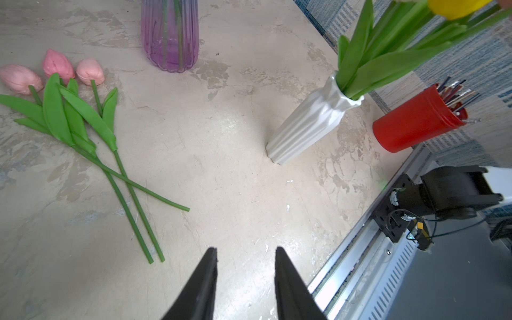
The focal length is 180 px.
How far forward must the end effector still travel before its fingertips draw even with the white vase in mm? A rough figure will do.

178

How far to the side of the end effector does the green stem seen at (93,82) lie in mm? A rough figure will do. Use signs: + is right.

-249

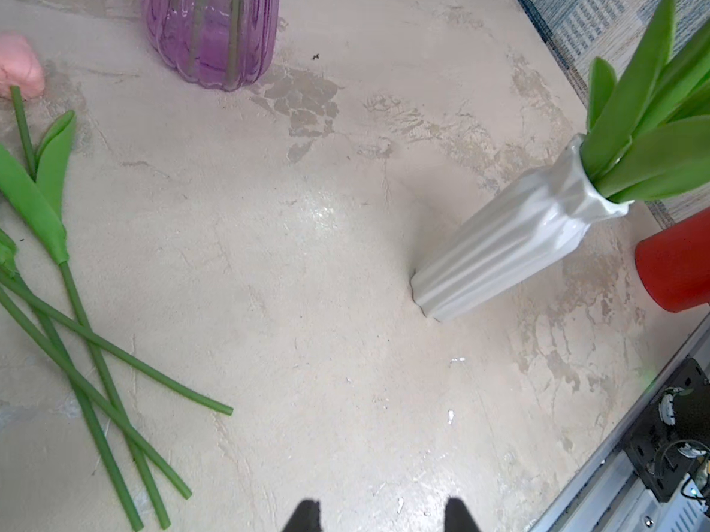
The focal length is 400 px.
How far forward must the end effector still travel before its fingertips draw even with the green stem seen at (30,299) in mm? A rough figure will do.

150

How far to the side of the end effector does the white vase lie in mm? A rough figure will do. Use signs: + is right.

+92

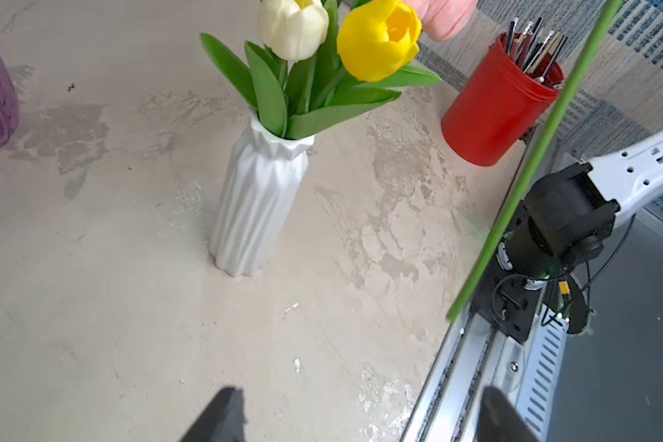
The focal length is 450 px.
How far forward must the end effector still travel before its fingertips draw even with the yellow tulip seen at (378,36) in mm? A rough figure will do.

143

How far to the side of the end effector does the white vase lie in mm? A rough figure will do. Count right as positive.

-70

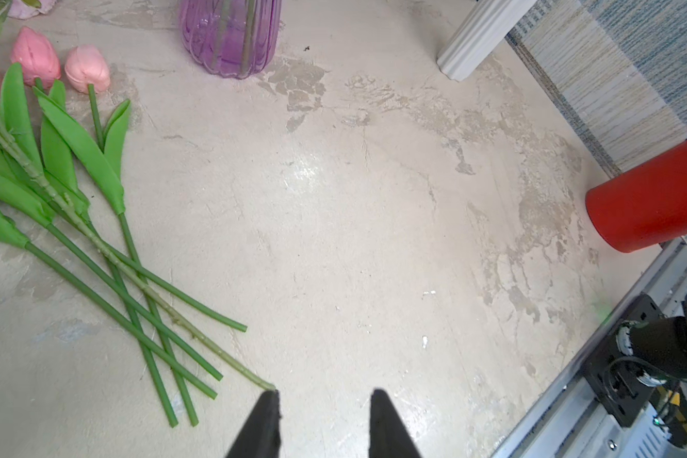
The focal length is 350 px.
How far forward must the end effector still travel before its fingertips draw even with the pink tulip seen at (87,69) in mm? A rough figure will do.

264

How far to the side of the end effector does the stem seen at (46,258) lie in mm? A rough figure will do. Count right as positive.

-207

